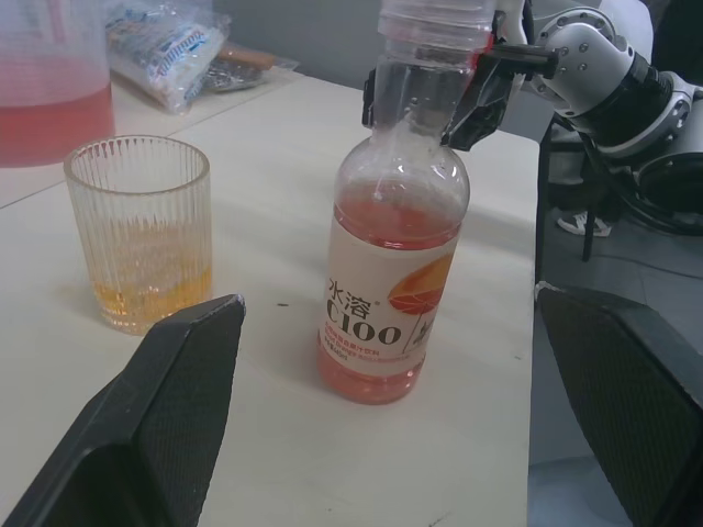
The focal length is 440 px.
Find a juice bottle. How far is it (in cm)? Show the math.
Pixel: (401, 187)
Edge pixels: (336, 189), (466, 206)
Apparent size = √((466 − 336)² + (206 − 189)²) = 131 px
Real size ≈ 5.8 cm
Distance = focal length × real size ÷ apparent size = 440 × 5.8 ÷ 131 = 19.5 cm
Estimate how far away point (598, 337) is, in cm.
7.7
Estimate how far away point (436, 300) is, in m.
0.216
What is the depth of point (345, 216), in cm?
19.1
